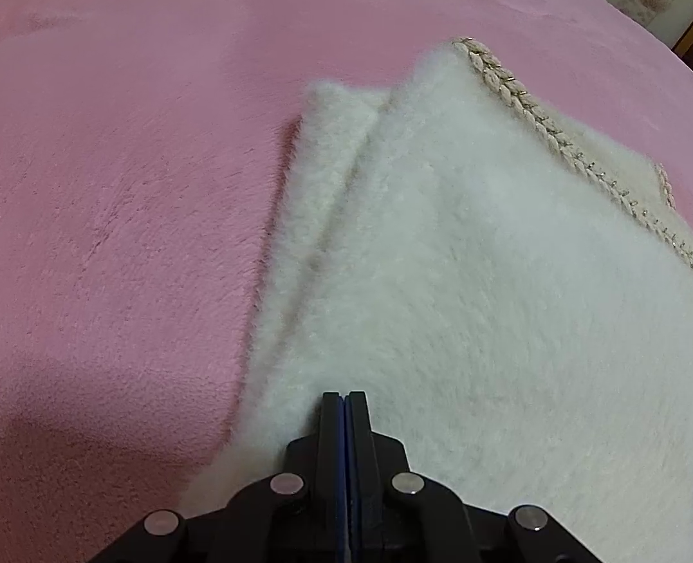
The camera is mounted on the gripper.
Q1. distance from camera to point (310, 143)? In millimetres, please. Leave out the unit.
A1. 155

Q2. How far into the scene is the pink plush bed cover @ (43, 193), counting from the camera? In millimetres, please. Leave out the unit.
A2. 124

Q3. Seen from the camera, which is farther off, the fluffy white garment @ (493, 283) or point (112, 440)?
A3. fluffy white garment @ (493, 283)

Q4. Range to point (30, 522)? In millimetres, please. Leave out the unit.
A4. 80

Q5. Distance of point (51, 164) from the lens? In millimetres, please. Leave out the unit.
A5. 131

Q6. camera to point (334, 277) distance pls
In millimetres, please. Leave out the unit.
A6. 130

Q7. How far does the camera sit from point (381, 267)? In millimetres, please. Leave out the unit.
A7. 135

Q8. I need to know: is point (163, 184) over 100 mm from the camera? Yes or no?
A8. Yes

